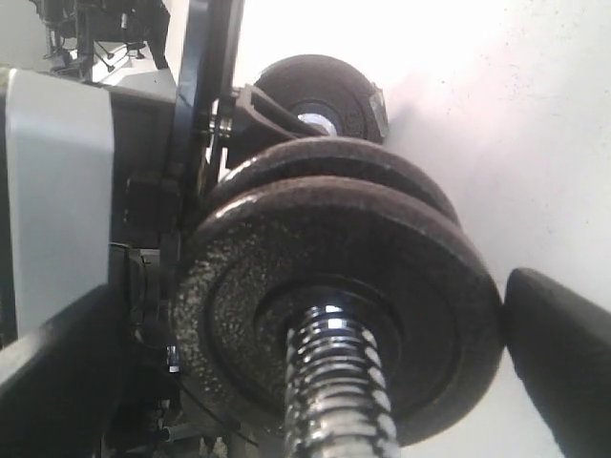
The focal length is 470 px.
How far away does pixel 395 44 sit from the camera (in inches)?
12.87

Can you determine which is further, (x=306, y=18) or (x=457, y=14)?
(x=306, y=18)

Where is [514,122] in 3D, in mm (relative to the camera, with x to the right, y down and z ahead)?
(103, -42, 234)

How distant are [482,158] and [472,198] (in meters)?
0.022

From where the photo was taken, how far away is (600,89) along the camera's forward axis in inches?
7.84

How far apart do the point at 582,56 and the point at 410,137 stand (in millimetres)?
110

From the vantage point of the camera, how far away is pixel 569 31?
215 millimetres

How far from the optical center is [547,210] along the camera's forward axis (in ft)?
0.699

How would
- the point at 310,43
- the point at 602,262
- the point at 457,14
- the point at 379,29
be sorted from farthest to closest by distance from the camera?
1. the point at 310,43
2. the point at 379,29
3. the point at 457,14
4. the point at 602,262

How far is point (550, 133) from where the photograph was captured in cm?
21.7

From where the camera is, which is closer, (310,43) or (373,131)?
(373,131)

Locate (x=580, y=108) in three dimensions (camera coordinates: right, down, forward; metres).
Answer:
(0.120, -0.043, 0.206)

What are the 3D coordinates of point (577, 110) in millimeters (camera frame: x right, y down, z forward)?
(119, -42, 207)

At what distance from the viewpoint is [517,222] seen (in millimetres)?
225

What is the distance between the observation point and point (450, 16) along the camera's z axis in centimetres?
28.3

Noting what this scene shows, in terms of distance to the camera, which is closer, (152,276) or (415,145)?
(415,145)

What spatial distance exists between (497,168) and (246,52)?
42.8 cm

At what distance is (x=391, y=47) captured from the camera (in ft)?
1.081

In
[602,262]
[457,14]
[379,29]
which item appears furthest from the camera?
[379,29]

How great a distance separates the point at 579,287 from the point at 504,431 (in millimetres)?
77

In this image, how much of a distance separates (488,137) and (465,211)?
0.040 metres

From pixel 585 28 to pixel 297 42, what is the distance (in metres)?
0.301

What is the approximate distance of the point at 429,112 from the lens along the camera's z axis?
0.289 meters
